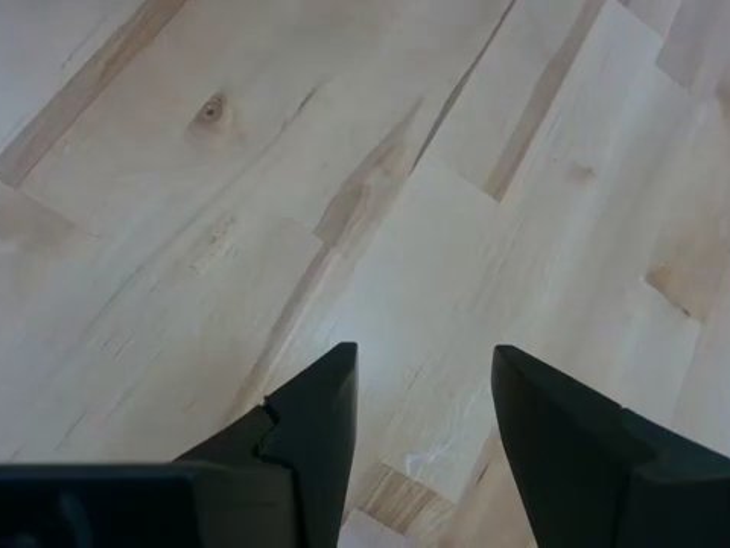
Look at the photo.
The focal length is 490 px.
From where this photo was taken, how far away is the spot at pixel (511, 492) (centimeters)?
21.6
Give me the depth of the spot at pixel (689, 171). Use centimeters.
27.7
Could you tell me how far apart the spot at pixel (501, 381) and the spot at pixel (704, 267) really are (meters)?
0.237
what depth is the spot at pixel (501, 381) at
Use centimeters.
10.0
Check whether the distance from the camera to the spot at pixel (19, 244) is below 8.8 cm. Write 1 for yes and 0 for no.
0
